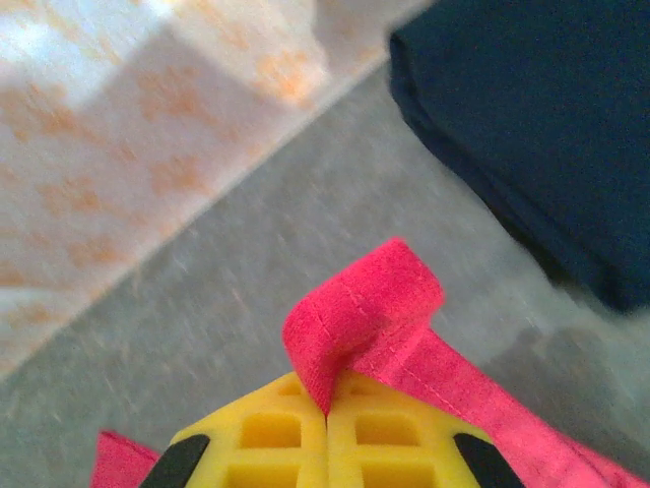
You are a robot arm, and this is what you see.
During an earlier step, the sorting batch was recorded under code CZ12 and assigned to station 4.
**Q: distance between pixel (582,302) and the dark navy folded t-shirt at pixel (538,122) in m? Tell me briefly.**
They're about 0.108 metres apart.

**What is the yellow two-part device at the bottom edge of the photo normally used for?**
Grasping and holding objects

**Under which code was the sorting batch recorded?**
CZ12

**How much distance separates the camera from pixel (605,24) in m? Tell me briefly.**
Depth: 0.207 metres.

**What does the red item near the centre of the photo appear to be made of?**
Woven fabric

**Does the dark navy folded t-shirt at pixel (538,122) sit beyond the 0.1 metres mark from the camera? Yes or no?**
Yes.

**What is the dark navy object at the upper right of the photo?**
It is a folded piece of cloth.

